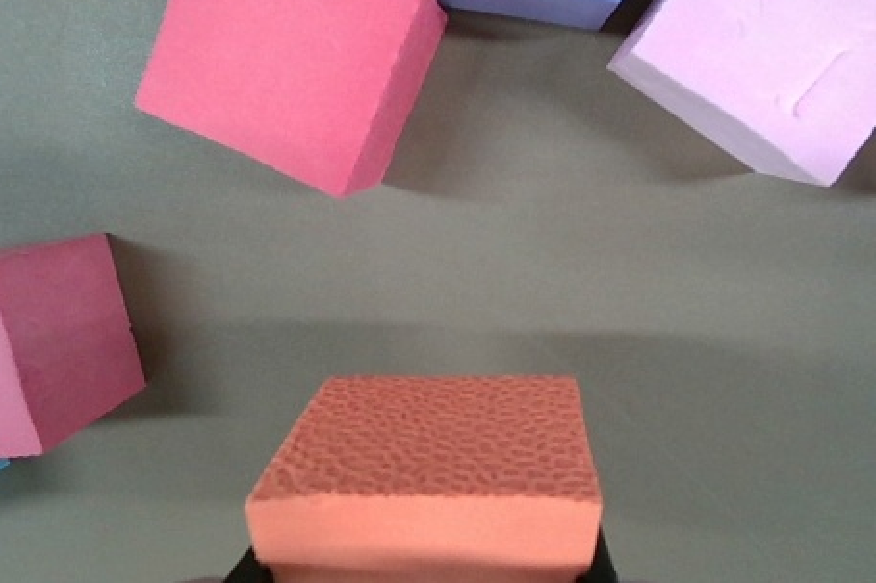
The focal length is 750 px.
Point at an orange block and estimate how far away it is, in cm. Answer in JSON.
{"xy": [422, 514], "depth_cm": 12.9}
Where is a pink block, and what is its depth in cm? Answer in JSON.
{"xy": [293, 49], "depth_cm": 19.2}
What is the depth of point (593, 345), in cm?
26.6
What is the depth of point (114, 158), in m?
0.263
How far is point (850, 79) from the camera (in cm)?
18.6
